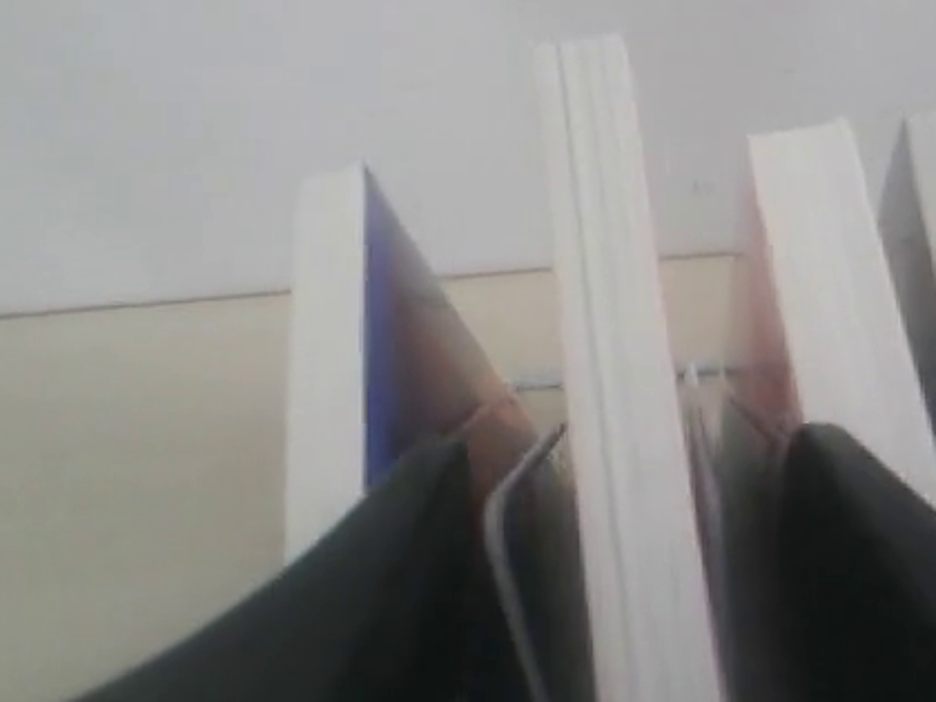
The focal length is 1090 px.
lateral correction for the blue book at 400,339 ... Left.
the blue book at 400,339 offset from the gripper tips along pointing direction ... 6.8 cm.
